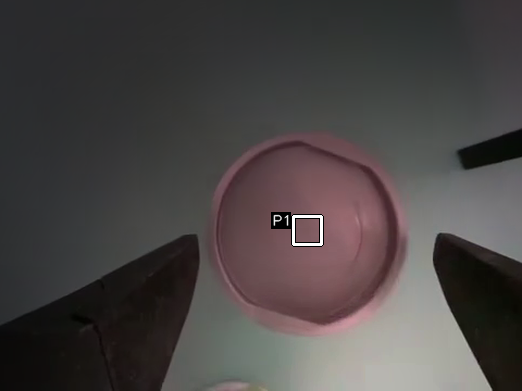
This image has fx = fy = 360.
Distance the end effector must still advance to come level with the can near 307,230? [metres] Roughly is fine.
0.01 metres
